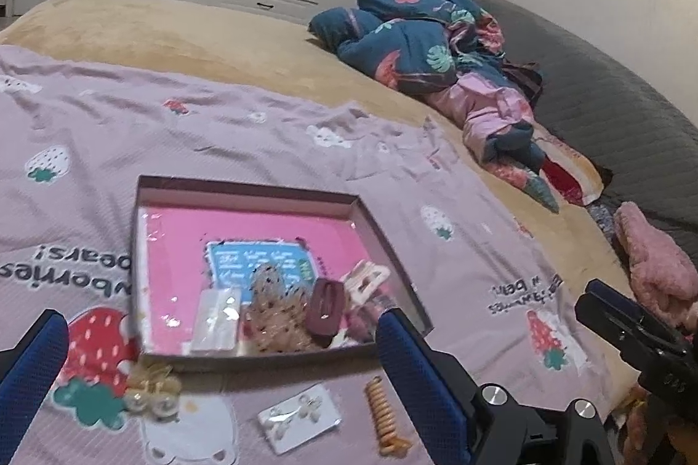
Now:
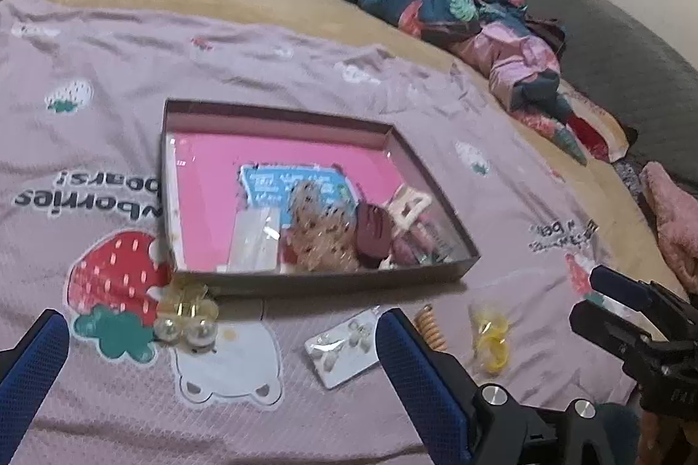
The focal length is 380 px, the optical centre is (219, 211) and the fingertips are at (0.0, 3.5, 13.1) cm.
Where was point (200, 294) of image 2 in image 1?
[164, 372]
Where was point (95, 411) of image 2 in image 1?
out of view
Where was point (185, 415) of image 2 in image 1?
out of view
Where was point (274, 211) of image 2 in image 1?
[235, 291]
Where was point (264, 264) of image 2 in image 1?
[224, 343]
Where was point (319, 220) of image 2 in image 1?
[277, 300]
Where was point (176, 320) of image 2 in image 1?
[143, 395]
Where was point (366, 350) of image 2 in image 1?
[315, 421]
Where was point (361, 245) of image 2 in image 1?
[312, 326]
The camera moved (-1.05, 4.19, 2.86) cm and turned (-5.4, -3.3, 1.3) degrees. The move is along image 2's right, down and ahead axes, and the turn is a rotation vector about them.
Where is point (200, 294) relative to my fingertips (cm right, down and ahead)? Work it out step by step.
In image 1: (164, 372)
Lens distortion: too large to triangulate
Depth by eye ≈ 25.6 cm
Right of the camera = (x − centre x) × depth / focal length = (200 − 219) × 25.6 / 380 = -1.3 cm
Down from the camera = (y − centre y) × depth / focal length = (294 − 211) × 25.6 / 380 = 5.6 cm
From the fingertips = (right, down, depth) − fingertips = (-1.3, 5.6, 25.6) − (0.0, 3.5, 13.1) = (-1.3, 2.1, 12.5) cm
Between the fingers? no
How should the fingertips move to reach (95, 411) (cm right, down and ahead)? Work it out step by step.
In image 1: out of view, so can't triangulate
Depth by eye ≈ 20.2 cm
Right of the camera ≈ -7.7 cm
Down from the camera ≈ 12.3 cm
From the fingertips = (right, down, depth) − fingertips = (-7.7, 12.3, 20.2) − (0.0, 3.5, 13.1) = (-7.7, 8.8, 7.1) cm
Between the fingers? no
